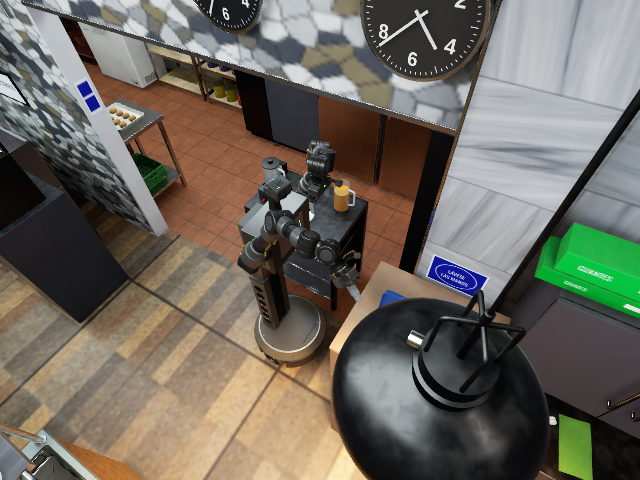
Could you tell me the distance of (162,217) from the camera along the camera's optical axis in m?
3.73

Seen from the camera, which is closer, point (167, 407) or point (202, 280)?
point (167, 407)

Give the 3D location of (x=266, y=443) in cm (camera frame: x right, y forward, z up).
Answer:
(-37.0, 261.1, -140.8)

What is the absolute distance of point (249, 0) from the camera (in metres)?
1.32

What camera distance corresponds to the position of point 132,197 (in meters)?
3.39

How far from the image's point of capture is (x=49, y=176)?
3.08 metres

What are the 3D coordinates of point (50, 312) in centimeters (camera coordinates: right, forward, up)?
(-234.9, 329.0, -63.2)

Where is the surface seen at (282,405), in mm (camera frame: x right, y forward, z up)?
(-275, 2764, -1212)

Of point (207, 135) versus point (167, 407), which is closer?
point (167, 407)

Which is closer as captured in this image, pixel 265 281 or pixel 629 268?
pixel 629 268

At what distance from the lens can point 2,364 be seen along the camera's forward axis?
300.8 cm

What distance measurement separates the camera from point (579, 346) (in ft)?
3.98

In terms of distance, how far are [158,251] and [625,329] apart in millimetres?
3576

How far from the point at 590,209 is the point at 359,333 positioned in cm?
104.8

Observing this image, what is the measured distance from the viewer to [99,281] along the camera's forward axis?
10.525ft

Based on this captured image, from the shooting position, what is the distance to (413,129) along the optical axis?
3.40m

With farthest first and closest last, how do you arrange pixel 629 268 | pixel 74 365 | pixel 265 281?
pixel 74 365
pixel 265 281
pixel 629 268

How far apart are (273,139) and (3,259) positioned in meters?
2.88

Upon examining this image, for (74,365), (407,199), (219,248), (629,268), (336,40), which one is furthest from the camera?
(407,199)

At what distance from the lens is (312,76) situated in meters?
1.45

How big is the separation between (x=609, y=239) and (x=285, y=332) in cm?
219.0

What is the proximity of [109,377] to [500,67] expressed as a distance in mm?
3238

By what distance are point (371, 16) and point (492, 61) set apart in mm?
408
